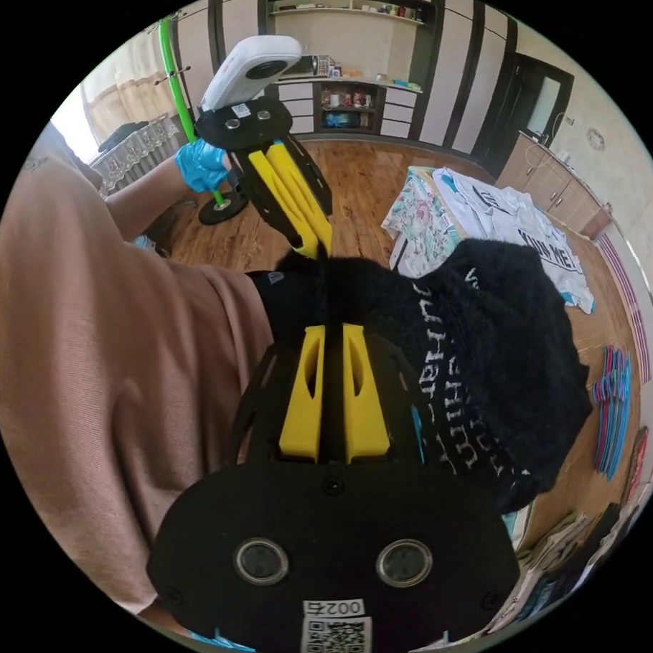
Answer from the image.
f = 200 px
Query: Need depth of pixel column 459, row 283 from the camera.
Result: Close to 30.6 cm.
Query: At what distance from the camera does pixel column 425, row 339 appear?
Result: About 26.4 cm from the camera.
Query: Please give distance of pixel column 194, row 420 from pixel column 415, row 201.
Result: 93.6 cm
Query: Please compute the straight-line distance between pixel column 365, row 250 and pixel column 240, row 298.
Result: Close to 123.6 cm.
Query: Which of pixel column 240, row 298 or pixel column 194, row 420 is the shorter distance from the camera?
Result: Pixel column 194, row 420 is nearer.
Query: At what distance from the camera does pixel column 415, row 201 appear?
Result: 68.4 cm or so.
